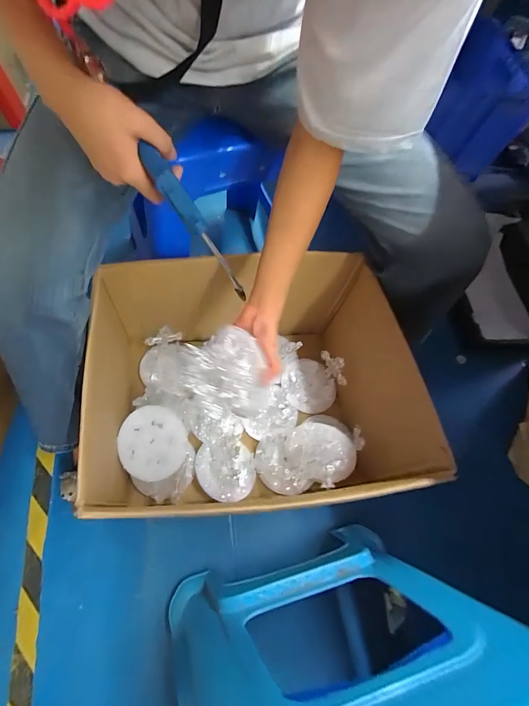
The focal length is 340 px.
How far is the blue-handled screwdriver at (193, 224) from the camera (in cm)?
34.1
